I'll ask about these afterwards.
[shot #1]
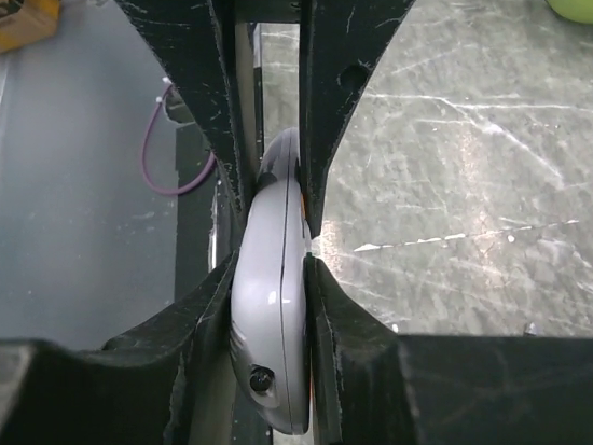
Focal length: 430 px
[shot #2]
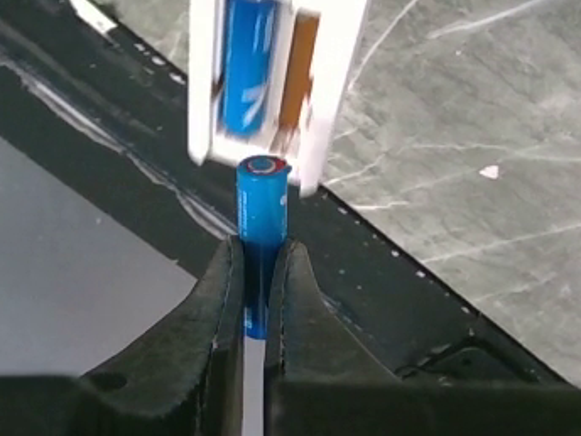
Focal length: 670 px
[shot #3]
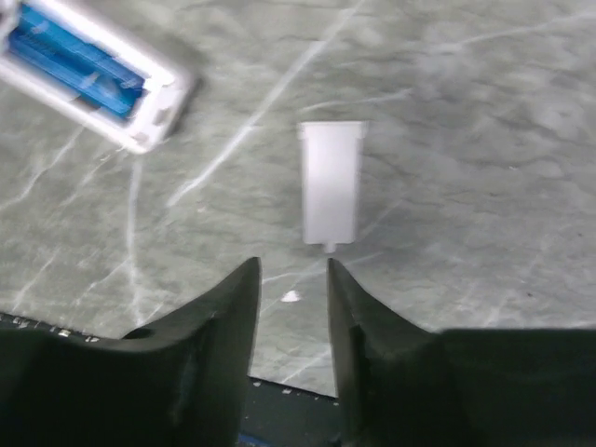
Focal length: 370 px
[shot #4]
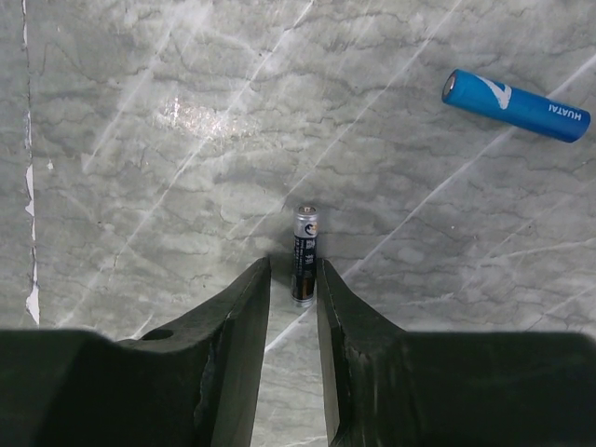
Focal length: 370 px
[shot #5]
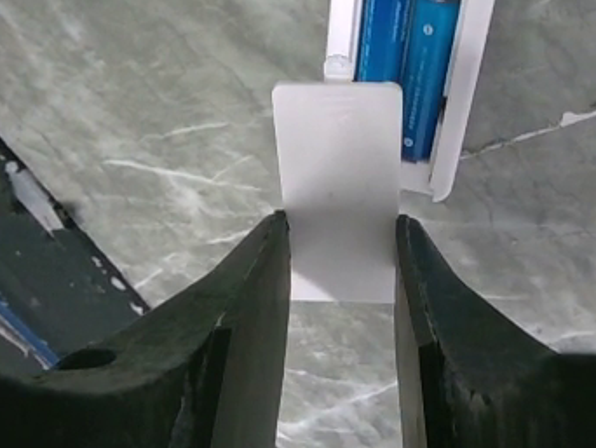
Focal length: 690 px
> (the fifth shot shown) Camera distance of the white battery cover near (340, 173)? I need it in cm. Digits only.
13.9
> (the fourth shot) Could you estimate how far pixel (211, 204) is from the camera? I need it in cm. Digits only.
14.2
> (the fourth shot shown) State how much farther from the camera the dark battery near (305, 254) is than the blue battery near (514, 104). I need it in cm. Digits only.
3.4
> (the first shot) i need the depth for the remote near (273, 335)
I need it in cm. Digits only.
9.5
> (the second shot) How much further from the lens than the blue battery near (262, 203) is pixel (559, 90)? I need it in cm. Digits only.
17.7
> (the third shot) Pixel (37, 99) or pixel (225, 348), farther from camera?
pixel (37, 99)
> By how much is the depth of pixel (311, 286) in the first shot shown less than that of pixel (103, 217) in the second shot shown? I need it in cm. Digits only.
31.3
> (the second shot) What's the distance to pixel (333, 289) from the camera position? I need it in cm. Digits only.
42.2
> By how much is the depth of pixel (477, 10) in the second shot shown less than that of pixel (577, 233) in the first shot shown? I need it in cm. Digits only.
10.7
